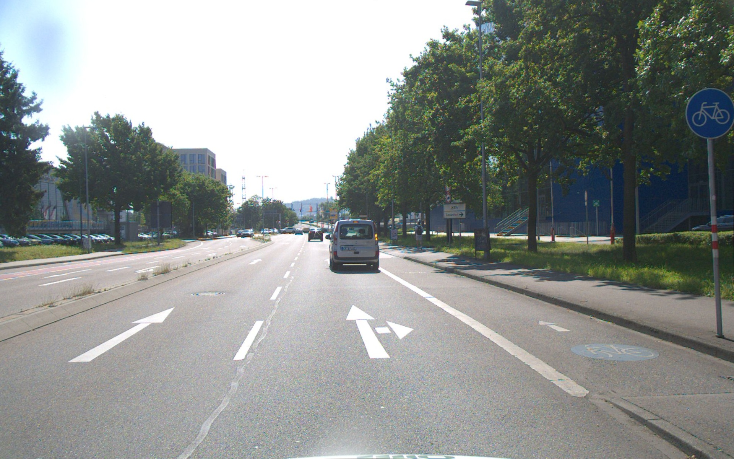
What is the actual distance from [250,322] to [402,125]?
39.8m

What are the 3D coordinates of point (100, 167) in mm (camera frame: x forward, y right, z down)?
(61460, -27141, -5506)

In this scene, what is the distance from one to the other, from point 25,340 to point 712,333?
358 inches

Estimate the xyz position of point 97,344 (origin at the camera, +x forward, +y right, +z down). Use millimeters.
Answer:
(8081, -3610, 1484)

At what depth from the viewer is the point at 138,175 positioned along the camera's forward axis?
214 feet

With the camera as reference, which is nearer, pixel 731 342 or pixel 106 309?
pixel 731 342

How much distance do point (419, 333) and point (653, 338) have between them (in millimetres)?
3100

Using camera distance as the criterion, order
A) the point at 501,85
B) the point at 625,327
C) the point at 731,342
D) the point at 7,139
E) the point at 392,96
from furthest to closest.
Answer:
the point at 392,96, the point at 7,139, the point at 501,85, the point at 625,327, the point at 731,342

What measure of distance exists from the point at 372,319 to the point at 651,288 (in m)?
6.28

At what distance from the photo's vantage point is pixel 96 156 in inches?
2552

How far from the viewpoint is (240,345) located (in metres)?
7.91

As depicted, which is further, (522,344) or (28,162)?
(28,162)

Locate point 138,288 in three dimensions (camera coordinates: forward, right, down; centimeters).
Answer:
(1500, -568, 145)

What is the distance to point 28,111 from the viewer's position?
138 ft

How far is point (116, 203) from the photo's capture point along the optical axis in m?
69.1

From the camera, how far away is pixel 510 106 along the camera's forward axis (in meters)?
21.3

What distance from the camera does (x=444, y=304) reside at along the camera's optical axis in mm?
12004

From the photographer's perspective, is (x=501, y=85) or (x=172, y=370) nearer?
(x=172, y=370)

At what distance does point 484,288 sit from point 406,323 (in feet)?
19.5

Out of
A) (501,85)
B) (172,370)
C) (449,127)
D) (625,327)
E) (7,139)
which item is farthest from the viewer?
(7,139)

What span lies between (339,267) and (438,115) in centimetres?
1169

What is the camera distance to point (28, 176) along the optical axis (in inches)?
1739

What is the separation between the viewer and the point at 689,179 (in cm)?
5318
